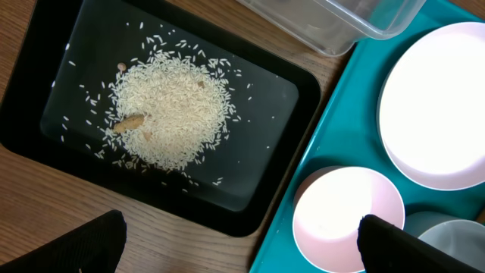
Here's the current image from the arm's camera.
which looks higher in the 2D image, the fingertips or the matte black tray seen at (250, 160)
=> the matte black tray seen at (250, 160)
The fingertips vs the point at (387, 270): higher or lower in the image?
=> higher
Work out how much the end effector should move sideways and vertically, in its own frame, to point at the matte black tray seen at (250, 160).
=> right: 0.9 cm, down: 7.8 cm
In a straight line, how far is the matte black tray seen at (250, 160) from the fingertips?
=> 19.2 cm
